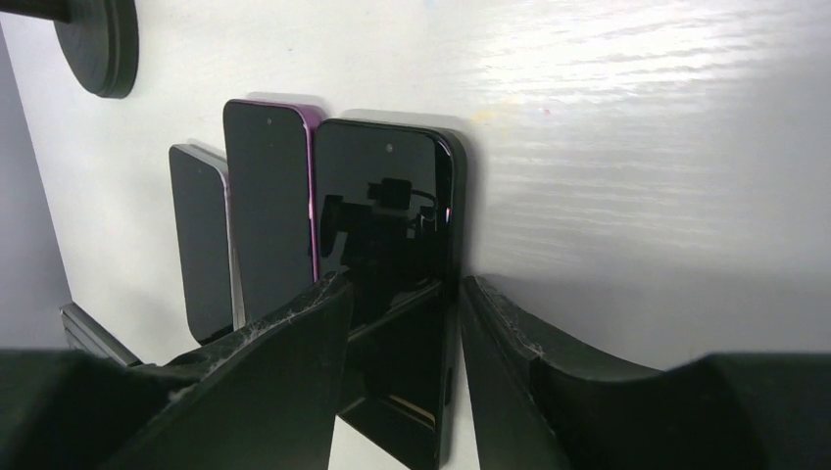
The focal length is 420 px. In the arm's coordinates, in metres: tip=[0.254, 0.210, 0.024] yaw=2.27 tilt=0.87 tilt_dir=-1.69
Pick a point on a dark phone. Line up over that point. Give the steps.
Dark phone: at (197, 166)
Where the gripper would land: (417, 279)
Offset right in the image ≈ -0.162 m
Offset up in the image ≈ 0.028 m
Image right, in the arm's axes = (cos(yaw), sin(yaw)) = (cos(2.27), sin(2.27)) = (-0.644, 0.765)
Image up, in the arm's axes = (-sin(yaw), cos(yaw)) = (-0.765, -0.644)
Move = offset right · image right + offset up · image up = -0.162 · (-0.644, 0.765) + 0.028 · (-0.765, -0.644) = (0.083, -0.142) m
New position = tip + move = (0.254, 0.210) + (0.083, -0.142) = (0.337, 0.068) m
Length of the move = √(0.083² + (-0.142)²) = 0.164 m
Lined up before moving (within 0.02 m)? 0.164 ≥ 0.02, so no
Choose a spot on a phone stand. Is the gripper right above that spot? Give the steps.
Phone stand: at (96, 24)
Where the gripper would land: (417, 279)
Offset right in the image ≈ -0.261 m
Offset up in the image ≈ 0.114 m
Image right, in the arm's axes = (cos(yaw), sin(yaw)) = (cos(2.27), sin(2.27)) = (-0.644, 0.765)
Image up, in the arm's axes = (-sin(yaw), cos(yaw)) = (-0.765, -0.644)
Move = offset right · image right + offset up · image up = -0.261 · (-0.644, 0.765) + 0.114 · (-0.765, -0.644) = (0.081, -0.273) m
New position = tip + move = (0.254, 0.210) + (0.081, -0.273) = (0.335, -0.063) m
Length of the move = √(0.081² + (-0.273)²) = 0.285 m
Lined up (within 0.02 m)? 0.285 ≥ 0.02, so no
